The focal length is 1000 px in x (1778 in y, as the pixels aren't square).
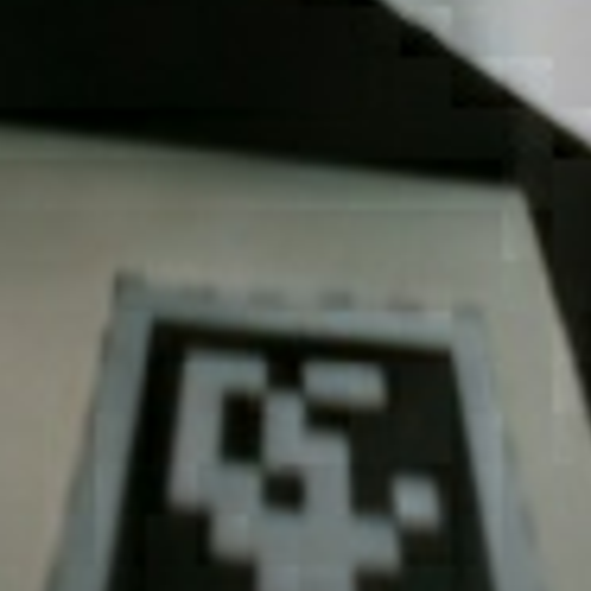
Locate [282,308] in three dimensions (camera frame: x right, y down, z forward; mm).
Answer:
(-1, 0, 68)

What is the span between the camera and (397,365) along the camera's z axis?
65 millimetres

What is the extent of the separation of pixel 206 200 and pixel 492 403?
0.081 ft

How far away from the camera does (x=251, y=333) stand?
0.066 metres

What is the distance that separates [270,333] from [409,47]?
21 mm

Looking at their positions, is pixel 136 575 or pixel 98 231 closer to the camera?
pixel 136 575

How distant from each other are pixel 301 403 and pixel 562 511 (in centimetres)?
1.6

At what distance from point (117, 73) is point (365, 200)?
0.021 metres

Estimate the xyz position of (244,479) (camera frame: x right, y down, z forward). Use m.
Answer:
(-0.003, 0.006, 0.057)

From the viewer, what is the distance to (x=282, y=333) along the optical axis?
6.7 cm

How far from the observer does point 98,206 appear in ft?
0.245

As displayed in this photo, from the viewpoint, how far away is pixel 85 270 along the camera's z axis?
0.227 feet

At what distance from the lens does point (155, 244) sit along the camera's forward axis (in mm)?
72

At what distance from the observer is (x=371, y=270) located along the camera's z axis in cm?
7.3

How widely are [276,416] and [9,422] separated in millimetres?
15

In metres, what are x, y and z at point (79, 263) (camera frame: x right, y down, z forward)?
(-0.015, -0.001, 0.069)

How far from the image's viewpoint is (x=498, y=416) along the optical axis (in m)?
0.063

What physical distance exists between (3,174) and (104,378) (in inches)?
0.77

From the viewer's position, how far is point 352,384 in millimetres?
64
